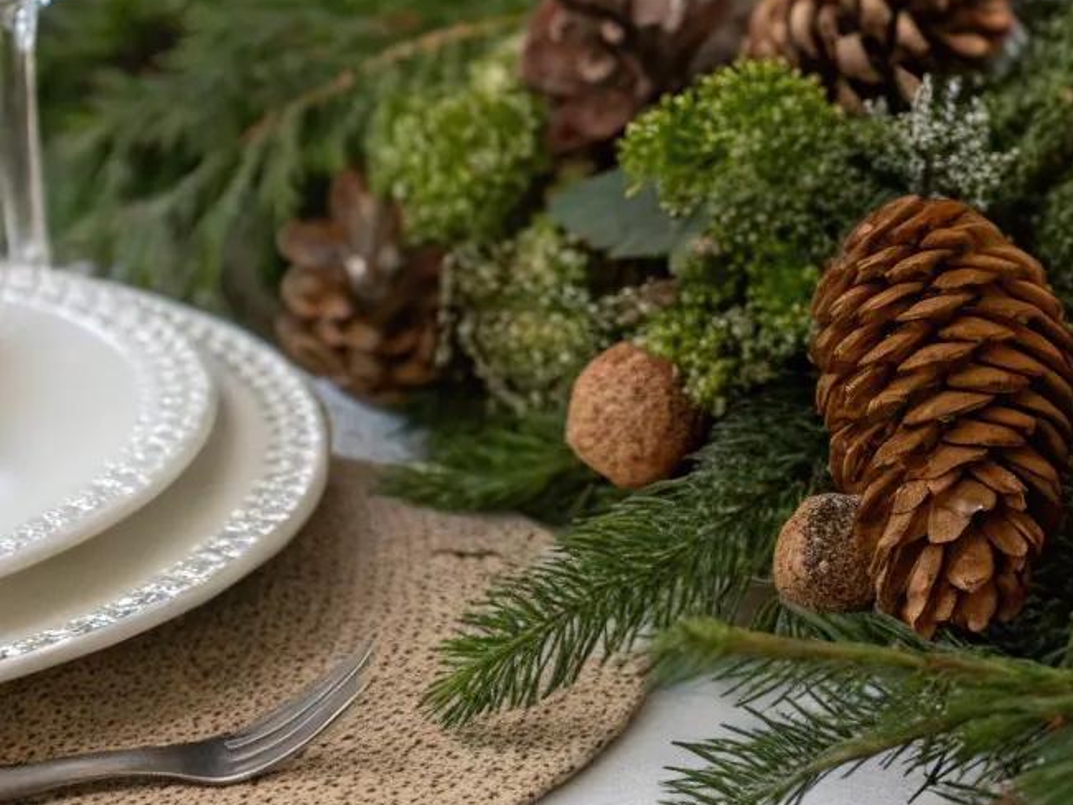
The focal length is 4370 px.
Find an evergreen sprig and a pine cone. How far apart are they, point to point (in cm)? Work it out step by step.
Evergreen sprig: pixel (637, 564), depth: about 99.4 cm
Pine cone: pixel (945, 408), depth: about 96.1 cm
Difference across the image: about 8.0 cm
Depth difference = 99.4 - 96.1 = 3.3 cm
Straight-line distance = sqrt(difference across the image^2 + depth difference^2) = sqrt(8.0^2 + 3.3^2) = 8.7 cm
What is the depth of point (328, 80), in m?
1.221
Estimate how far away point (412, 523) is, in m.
1.081
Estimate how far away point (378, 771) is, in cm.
96.5
